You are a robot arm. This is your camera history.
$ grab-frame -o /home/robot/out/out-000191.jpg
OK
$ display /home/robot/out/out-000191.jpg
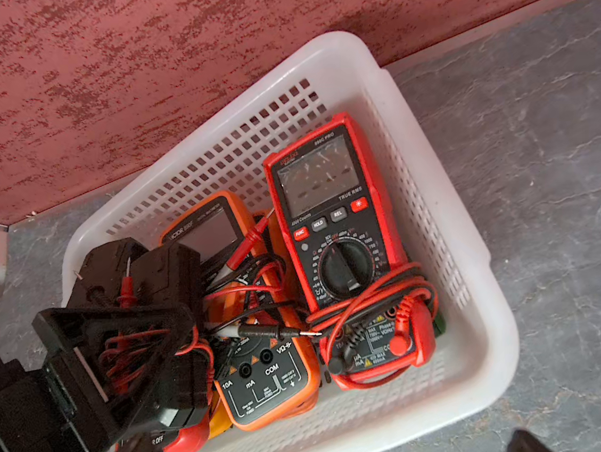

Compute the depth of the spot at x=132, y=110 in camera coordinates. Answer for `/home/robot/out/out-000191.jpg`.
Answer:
The camera is 45.0 cm from the spot at x=132, y=110.
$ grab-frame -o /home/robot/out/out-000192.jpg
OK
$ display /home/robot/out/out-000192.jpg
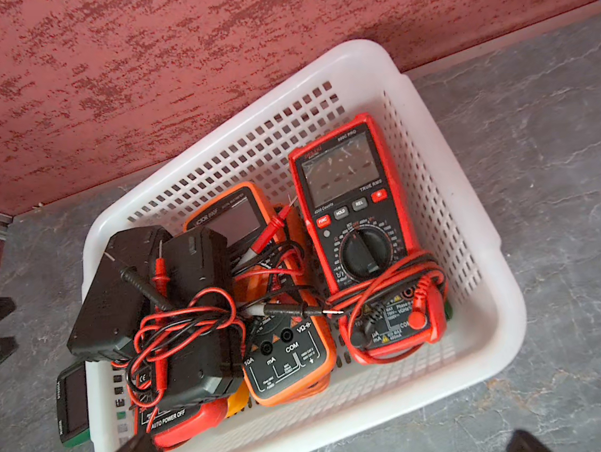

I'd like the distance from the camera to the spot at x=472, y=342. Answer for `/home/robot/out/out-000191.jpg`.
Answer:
The spot at x=472, y=342 sits about 20.7 cm away.
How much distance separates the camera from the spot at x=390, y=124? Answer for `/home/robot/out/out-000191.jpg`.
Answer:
23.9 cm, roughly.
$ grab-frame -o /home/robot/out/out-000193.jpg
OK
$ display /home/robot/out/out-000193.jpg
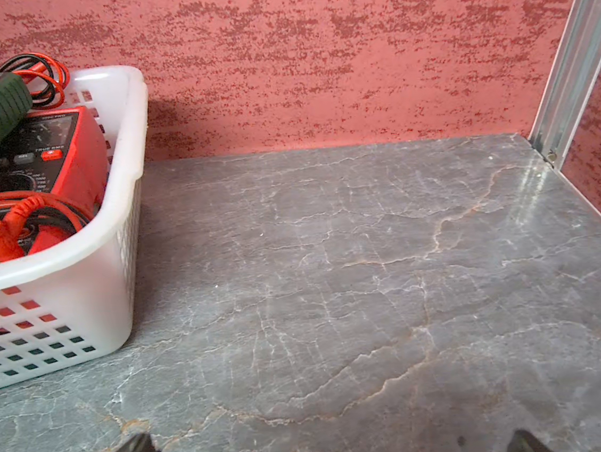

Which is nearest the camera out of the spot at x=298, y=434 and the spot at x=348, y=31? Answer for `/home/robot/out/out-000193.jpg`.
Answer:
Looks like the spot at x=298, y=434.
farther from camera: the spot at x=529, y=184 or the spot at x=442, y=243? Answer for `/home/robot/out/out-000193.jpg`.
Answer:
Farther: the spot at x=529, y=184
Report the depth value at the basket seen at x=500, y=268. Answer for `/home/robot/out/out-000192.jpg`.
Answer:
About 20.6 cm from the camera.
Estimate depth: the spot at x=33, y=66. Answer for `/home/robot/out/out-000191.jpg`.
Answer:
Maybe 38.6 cm.
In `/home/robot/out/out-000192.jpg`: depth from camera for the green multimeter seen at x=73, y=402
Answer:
44.9 cm or so.
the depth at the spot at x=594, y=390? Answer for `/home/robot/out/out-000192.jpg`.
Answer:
It's 24.4 cm away.
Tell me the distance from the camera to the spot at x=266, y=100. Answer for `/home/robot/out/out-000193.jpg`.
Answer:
I'd estimate 43.2 cm.
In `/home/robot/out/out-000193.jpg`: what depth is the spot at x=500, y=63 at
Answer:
The depth is 40.2 cm.
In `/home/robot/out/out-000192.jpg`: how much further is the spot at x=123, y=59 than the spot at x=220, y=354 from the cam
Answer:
The spot at x=123, y=59 sits 16.6 cm further back.
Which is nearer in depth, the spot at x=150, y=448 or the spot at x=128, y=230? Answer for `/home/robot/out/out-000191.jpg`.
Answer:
The spot at x=150, y=448 is closest.
